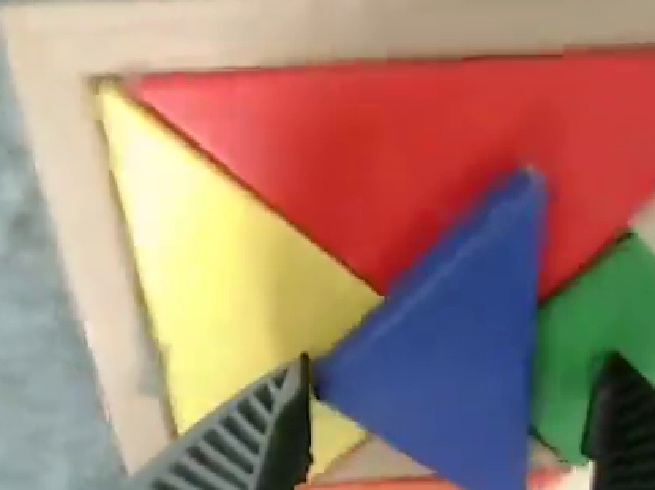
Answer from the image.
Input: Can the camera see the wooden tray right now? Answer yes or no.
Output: Yes
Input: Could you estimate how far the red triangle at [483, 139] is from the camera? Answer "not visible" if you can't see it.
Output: 10.4 cm
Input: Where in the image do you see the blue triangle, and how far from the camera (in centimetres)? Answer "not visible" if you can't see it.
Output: [460, 334], 10.9 cm
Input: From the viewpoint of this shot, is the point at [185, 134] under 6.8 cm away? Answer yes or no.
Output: No
